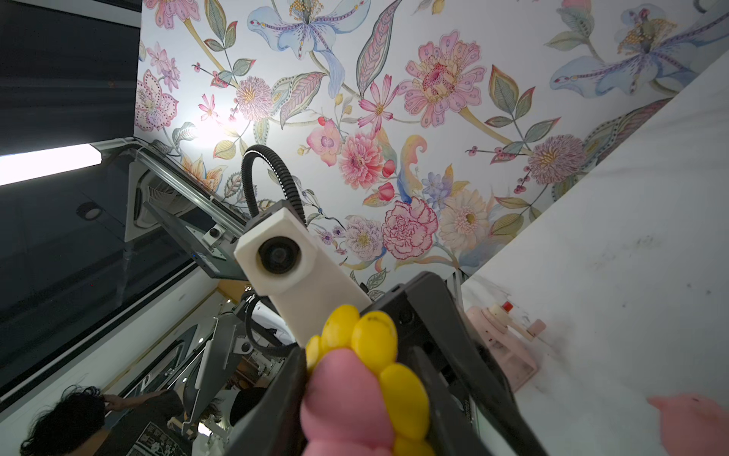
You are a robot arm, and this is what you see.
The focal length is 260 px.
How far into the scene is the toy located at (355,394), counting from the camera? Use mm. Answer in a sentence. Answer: The range from the camera to the toy located at (355,394) is 71 mm.
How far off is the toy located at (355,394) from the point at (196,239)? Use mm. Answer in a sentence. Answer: Going straight from the point at (196,239) to the toy located at (355,394) covers 740 mm.
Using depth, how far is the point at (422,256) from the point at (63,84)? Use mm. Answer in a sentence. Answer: A string stretched from the point at (422,256) to the point at (63,84) would measure 2715 mm.
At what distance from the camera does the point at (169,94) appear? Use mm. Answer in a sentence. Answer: Seen from the camera, the point at (169,94) lies at a depth of 665 mm.
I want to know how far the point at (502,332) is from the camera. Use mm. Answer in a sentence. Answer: The point at (502,332) is at a depth of 304 mm.
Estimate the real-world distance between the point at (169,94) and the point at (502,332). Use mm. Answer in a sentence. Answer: Measured in 3D, the distance from the point at (169,94) to the point at (502,332) is 864 mm.
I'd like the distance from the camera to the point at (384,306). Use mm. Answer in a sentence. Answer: The camera is separated from the point at (384,306) by 142 mm.
